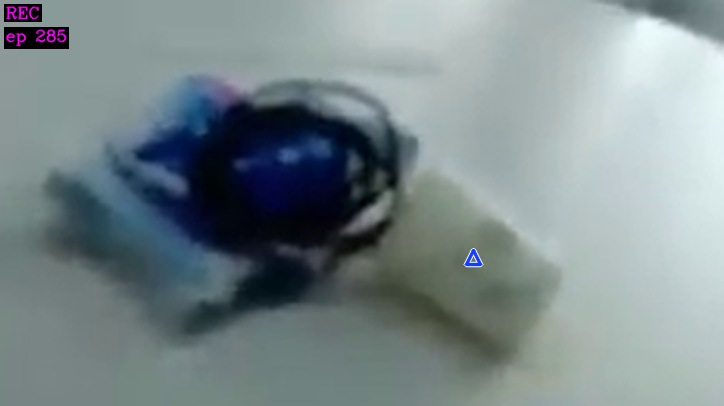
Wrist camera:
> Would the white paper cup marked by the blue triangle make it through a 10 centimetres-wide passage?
Yes.
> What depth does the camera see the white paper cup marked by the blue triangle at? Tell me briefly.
The depth is 29.7 centimetres.
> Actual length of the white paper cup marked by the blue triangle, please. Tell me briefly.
It comes to about 8.2 centimetres.
